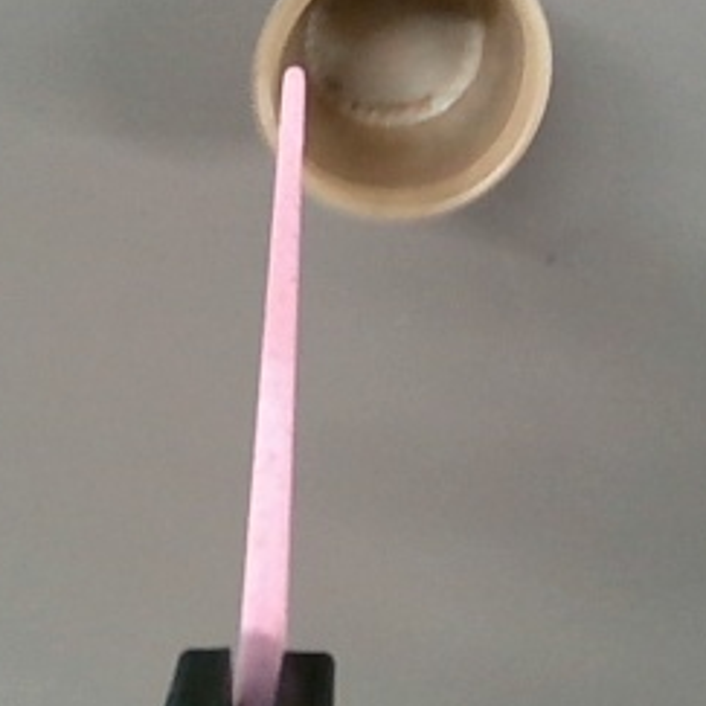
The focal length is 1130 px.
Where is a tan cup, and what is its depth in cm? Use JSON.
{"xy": [416, 30], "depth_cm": 42.1}
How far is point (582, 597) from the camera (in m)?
0.510
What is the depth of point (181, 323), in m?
0.472
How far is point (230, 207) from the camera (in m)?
0.455
